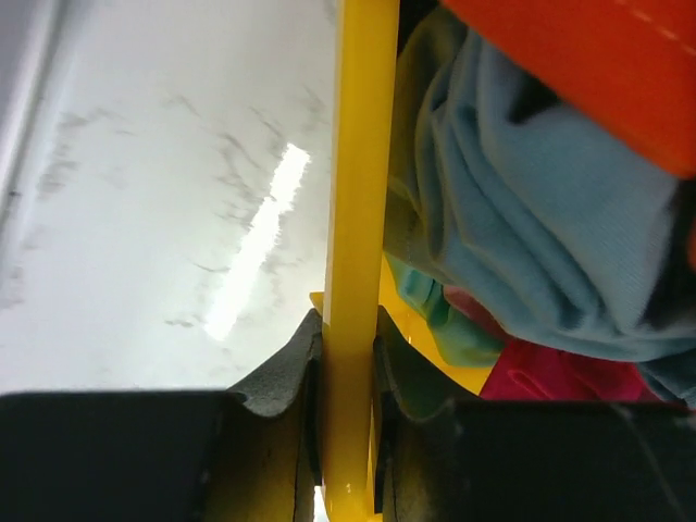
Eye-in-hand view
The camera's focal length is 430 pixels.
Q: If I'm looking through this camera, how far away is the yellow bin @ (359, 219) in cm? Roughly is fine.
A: 10 cm
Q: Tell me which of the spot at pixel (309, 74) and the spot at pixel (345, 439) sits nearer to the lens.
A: the spot at pixel (345, 439)
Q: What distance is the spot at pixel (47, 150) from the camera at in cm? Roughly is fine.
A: 22 cm
